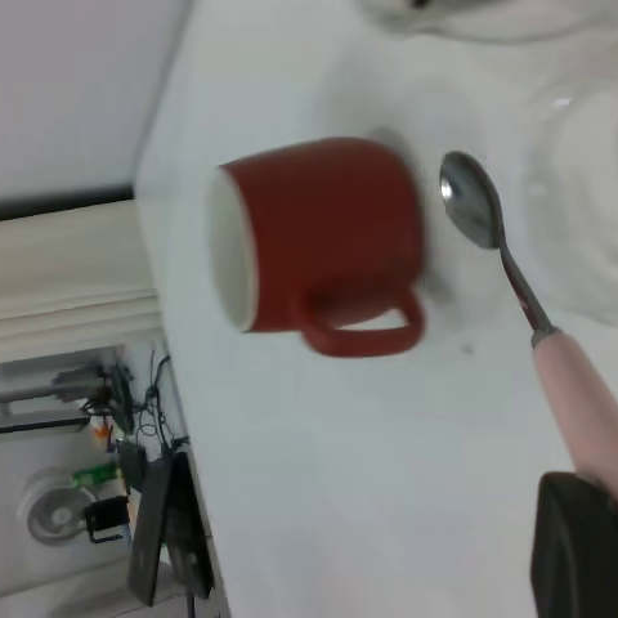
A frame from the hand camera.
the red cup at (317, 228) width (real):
11 centimeters.
